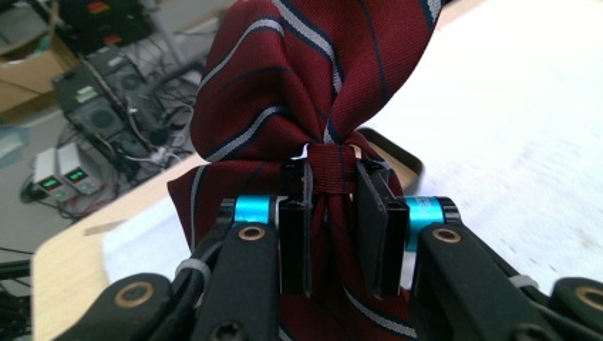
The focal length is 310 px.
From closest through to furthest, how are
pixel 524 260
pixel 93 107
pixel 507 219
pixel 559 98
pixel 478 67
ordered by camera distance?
pixel 524 260 → pixel 507 219 → pixel 559 98 → pixel 478 67 → pixel 93 107

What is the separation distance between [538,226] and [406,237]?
28.0cm

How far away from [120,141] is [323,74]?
58.15 inches

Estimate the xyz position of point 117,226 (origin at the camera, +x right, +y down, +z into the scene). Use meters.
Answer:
(-0.230, 0.070, 0.382)

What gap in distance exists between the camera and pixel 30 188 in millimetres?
1467

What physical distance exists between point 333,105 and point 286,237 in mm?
52

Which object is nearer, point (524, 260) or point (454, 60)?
point (524, 260)

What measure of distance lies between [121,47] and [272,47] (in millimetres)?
2709

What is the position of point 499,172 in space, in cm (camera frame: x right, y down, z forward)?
(20.9, 0.2, 32.4)

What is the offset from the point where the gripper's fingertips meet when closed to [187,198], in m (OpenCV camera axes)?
(-0.060, 0.005, 0.022)

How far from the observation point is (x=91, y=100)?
1191 millimetres

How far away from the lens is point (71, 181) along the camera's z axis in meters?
1.295

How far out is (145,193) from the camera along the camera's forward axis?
42.5 centimetres

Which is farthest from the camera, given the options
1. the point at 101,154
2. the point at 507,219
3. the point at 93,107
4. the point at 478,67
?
the point at 101,154

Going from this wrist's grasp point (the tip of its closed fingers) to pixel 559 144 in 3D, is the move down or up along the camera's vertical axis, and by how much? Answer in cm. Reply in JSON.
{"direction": "up", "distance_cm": 3.6}

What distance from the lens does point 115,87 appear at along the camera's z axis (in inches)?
54.41

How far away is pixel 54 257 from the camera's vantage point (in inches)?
15.05

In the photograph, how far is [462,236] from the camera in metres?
0.070

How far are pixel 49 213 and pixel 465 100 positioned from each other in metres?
1.661

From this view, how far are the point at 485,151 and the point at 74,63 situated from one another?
97.99 inches

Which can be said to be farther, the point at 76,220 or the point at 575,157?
the point at 76,220

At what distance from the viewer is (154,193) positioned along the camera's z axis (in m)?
0.421

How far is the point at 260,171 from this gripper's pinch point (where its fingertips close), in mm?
27

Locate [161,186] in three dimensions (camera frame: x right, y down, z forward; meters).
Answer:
(-0.194, 0.022, 0.427)

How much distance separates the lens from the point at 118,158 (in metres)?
1.342

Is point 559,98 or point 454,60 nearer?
point 559,98

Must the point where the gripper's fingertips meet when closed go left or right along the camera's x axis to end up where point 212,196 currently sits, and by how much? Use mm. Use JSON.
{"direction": "left", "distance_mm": 47}
